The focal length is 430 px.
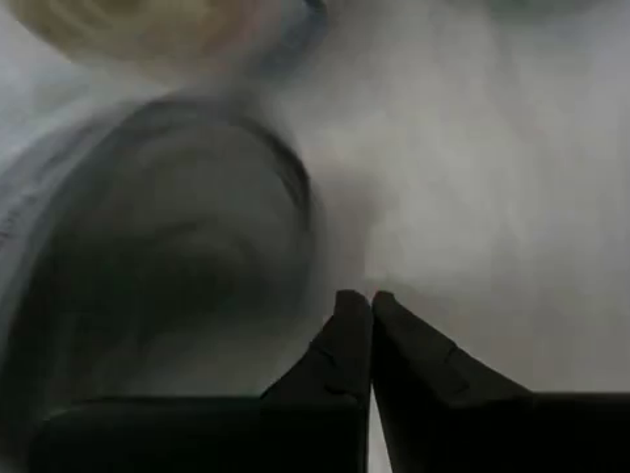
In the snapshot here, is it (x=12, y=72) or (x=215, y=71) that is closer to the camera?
(x=215, y=71)

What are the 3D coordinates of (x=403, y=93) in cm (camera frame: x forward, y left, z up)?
(11.4, -2.4, 3.8)

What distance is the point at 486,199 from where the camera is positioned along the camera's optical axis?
10.6 cm

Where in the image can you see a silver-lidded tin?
(139,263)

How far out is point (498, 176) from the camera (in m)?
0.106

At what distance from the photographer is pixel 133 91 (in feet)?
0.472

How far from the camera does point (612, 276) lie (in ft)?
0.309

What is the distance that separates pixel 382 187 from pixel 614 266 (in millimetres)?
58

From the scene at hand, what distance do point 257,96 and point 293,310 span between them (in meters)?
0.064

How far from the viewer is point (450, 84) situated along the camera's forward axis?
0.360 ft

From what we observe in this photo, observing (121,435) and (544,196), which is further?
(544,196)

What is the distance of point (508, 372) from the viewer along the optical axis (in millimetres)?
104

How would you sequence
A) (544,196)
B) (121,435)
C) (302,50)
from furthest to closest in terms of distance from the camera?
(302,50) → (544,196) → (121,435)

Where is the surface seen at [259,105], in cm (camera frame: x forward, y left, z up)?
(12.6, 1.6, 3.9)

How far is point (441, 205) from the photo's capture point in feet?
0.358

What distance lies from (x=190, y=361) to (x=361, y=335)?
70 millimetres

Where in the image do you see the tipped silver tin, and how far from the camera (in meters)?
(284, 225), 0.123 meters

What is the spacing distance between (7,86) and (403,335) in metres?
0.188

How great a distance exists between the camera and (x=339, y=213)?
0.385 ft
